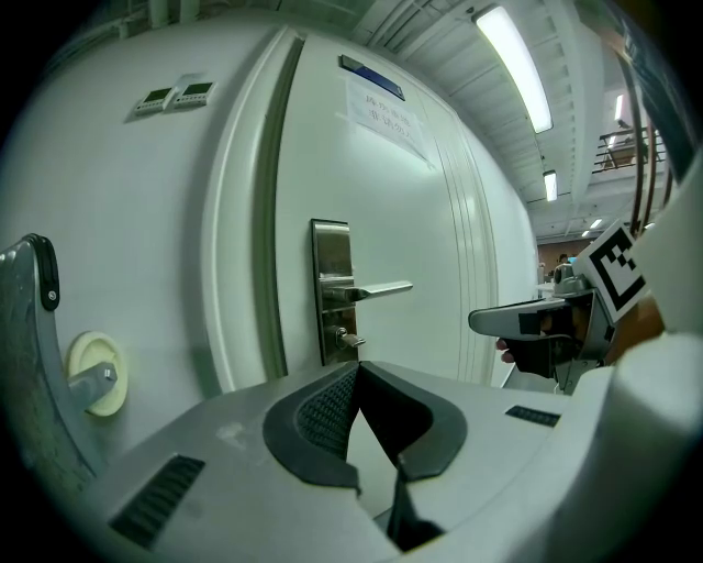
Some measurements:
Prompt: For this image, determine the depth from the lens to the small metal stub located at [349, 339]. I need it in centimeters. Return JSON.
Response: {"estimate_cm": 26.6}

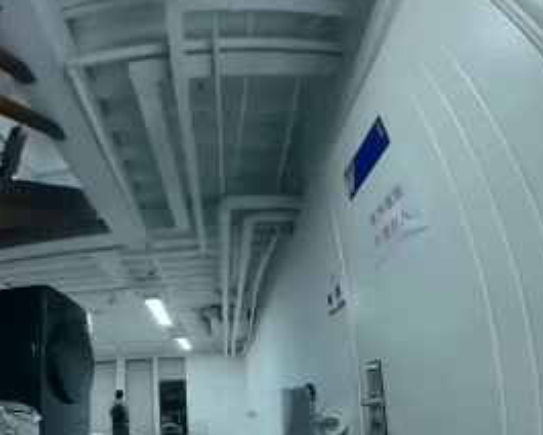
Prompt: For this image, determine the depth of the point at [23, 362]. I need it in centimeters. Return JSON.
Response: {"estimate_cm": 110.0}

